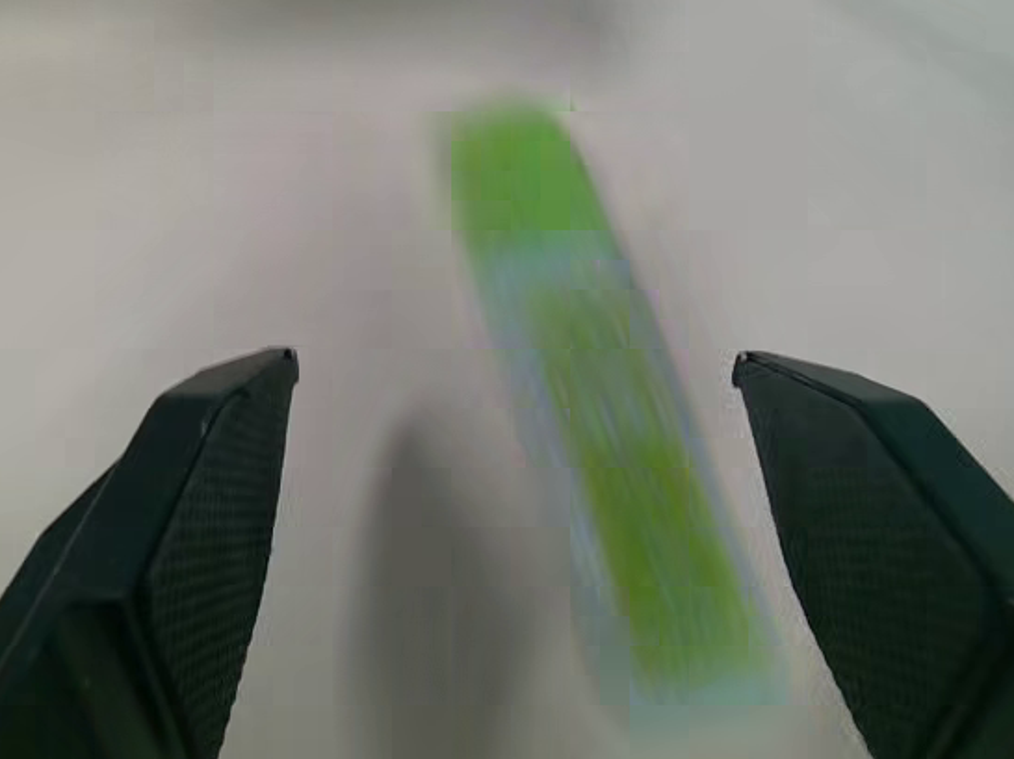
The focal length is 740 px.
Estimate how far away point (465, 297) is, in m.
0.138
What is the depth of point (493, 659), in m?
0.108
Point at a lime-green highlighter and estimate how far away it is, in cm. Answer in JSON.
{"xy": [671, 624], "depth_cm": 11.1}
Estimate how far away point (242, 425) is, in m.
0.078
